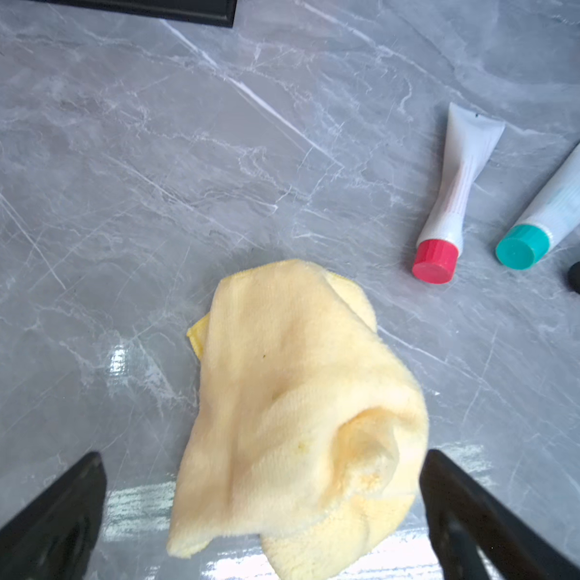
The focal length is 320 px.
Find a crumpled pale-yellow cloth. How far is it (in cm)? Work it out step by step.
Pixel: (293, 402)
Opposite edges: (198, 410), (428, 433)
Size in pixels = √((428 - 198)² + (433 - 410)²) = 231 px
Real size ≈ 13.6 cm
Distance from the camera = focal length · real size / size in pixels = 320 · 13.6 / 231 = 18.8 cm
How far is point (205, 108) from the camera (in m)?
0.291
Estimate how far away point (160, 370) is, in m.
0.227
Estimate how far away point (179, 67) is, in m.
0.302
